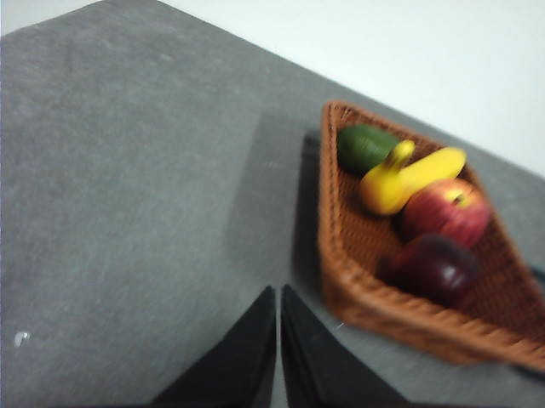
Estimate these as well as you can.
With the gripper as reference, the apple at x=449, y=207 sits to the right.
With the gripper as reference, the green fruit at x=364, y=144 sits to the right.
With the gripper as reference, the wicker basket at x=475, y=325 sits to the right.
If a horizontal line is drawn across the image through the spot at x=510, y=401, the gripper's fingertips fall above it.
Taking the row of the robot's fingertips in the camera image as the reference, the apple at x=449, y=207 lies above it.
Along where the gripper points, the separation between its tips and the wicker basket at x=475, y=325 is 10.1 centimeters.
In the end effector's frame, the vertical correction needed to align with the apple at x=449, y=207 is 5.0 centimeters down.
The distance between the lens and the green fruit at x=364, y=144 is 42.1 centimeters.
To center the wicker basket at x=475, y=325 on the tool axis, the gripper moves 12.5 centimeters to the right and 8.9 centimeters down.
